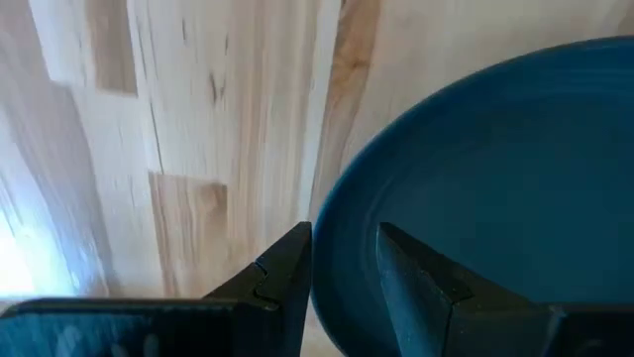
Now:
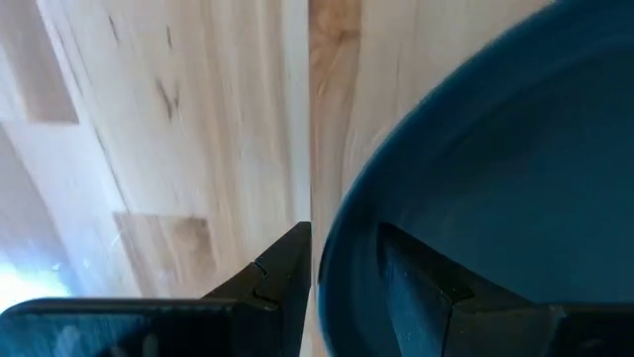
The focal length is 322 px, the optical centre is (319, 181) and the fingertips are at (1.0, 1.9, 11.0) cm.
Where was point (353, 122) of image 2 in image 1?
[355, 126]
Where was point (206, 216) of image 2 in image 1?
[227, 184]
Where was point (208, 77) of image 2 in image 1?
[251, 77]
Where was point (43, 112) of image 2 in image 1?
[109, 83]
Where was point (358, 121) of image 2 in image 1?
[358, 126]
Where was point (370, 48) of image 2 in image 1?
[376, 75]
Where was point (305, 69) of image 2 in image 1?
[326, 83]
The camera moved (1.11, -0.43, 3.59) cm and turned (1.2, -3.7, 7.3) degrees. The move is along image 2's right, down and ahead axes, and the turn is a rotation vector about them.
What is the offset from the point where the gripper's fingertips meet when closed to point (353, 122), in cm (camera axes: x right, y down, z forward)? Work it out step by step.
Match in image 1: (355, 126)
Lens distortion: small
With the camera's turn undone = (355, 126) rotated by (-1.2, 3.7, -7.3) degrees = (369, 127)
Parallax in x = 369 − 353 = 16 px
Pixels from centre = 369 − 319 = 50 px
Depth = (focal length × move right − pixels from centre × move ahead) / parallax = (322 × 1.11 − 50 × 3.59) / 16 = (357.42 − 179.5) / 16 = 177.92 / 16 = 11.1 cm
Right of the camera = (x − centre x) × depth / focal length = (353 − 319) × 11.1 / 322 = 1.2 cm
Down from the camera = (y − centre y) × depth / focal length = (122 − 181) × 11.1 / 322 = -2.0 cm
Offset = (right, down, depth) − fingertips = (1.2, -2.0, 11.1) − (1.0, 1.9, 11.0) = (0.2, -3.9, 0.1) cm
Would closing now pinch that exact spot? no
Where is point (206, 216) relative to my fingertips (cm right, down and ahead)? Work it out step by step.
Match in image 1: (227, 184)
Lens distortion: small
With the camera's turn undone = (227, 184) rotated by (-1.2, 3.7, -7.3) degrees = (251, 201)
Parallax in x = 251 − 206 = 45 px
Pixels from centre = 251 − 319 = -68 px
Depth = (focal length × move right − pixels from centre × move ahead) / parallax = (322 × 1.11 − (-68) × 3.59) / 45 = (357.42 − (-244.12)) / 45 = 601.54 / 45 = 13.4 cm
Right of the camera = (x − centre x) × depth / focal length = (206 − 319) × 13.4 / 322 = -4.7 cm
Down from the camera = (y − centre y) × depth / focal length = (216 − 181) × 13.4 / 322 = 1.5 cm
Offset = (right, down, depth) − fingertips = (-4.7, 1.5, 13.4) − (1.0, 1.9, 11.0) = (-5.7, -0.4, 2.4) cm
Would closing now pinch that exact spot? no
